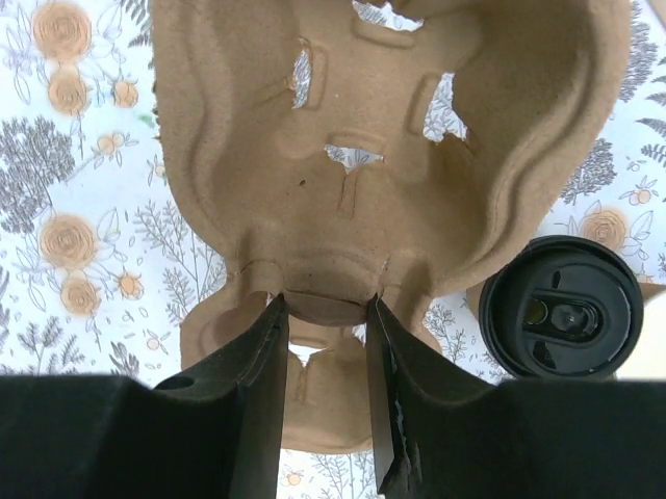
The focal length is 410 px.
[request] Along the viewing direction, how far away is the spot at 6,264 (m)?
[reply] around 0.299 meters
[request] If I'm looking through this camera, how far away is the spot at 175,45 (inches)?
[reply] around 3.5 inches
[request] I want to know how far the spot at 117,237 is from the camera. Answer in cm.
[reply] around 30.1 centimeters
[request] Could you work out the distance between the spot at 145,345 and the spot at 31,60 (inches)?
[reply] around 8.6 inches
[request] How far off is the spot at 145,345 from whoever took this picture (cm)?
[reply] around 31.4 centimeters
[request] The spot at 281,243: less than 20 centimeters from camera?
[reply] yes
